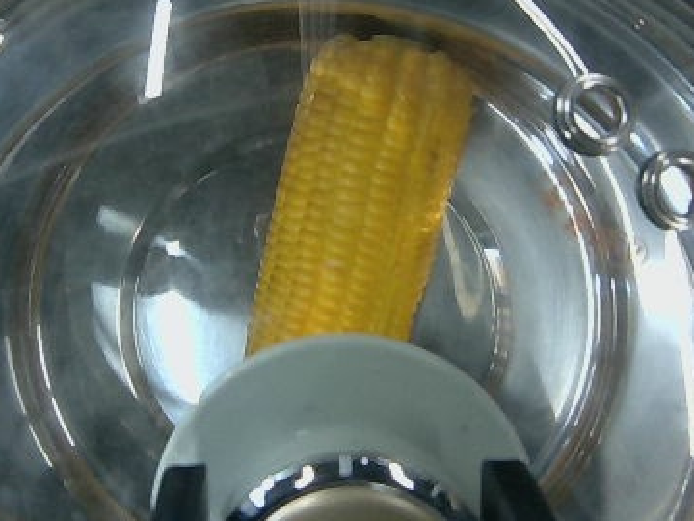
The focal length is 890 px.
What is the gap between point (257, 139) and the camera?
29.9cm

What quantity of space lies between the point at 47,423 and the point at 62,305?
0.037m

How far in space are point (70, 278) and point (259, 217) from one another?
0.222ft

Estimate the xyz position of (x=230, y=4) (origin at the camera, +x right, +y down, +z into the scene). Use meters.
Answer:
(-0.029, -0.063, 0.213)

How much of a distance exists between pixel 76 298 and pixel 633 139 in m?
0.177

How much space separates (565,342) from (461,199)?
0.058m

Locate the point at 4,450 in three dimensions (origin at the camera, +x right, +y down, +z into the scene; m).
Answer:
(-0.099, 0.055, 0.258)

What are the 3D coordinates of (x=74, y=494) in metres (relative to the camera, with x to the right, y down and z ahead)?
(-0.086, 0.074, 0.284)

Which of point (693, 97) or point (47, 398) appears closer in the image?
point (693, 97)

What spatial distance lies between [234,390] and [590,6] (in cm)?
12.0

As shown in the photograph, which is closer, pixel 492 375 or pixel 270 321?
pixel 270 321

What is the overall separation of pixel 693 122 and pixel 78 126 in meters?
0.153

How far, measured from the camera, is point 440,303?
1.023 ft

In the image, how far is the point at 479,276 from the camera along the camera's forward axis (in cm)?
31.0

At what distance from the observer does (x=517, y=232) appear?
30.0 centimetres

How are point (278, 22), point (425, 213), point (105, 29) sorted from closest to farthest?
point (105, 29) < point (278, 22) < point (425, 213)

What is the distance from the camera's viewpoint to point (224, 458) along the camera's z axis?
6.25 inches

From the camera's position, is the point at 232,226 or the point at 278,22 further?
the point at 232,226

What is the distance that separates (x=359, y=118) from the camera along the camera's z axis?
0.246m

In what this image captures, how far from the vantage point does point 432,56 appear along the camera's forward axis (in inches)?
9.69

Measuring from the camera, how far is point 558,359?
0.305 meters

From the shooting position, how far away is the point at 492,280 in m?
0.310

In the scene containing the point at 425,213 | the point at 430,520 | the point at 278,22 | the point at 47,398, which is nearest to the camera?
the point at 430,520
